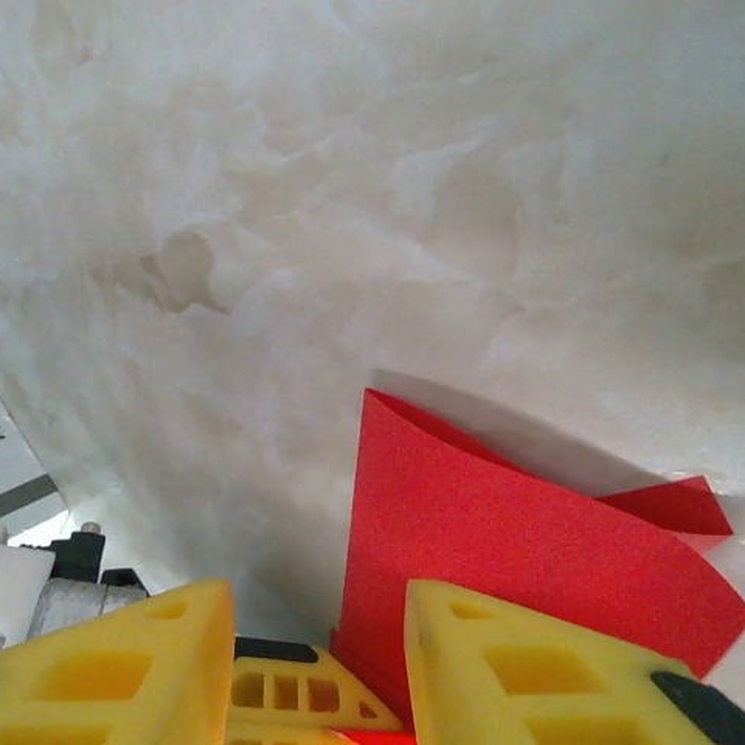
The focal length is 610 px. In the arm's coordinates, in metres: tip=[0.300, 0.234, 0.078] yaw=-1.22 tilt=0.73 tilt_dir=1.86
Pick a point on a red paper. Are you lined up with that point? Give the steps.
Red paper: at (443, 511)
Spot straight below the gripper: (516, 443)
Error right in the picture ≈ -0.014 m
Error up in the picture ≈ -0.021 m
Picture right, in the arm's axes = (cos(yaw), sin(yaw)) = (cos(-1.22), sin(-1.22)) = (0.344, -0.939)
Picture up, in the arm's axes = (-sin(yaw), cos(yaw)) = (0.939, 0.344)
Move = error right * picture right + error up * picture up = -0.014 * (0.344, -0.939) + (-0.021) * (0.939, 0.344) = (-0.025, 0.006) m
Goal = tip + move = (0.300, 0.234) + (-0.025, 0.006) = (0.275, 0.240) m
Length of the move = sqrt((-0.025)^2 + 0.006^2) = 0.026 m
Lined up (within 0.02 m)? 0.026 >= 0.02, so no
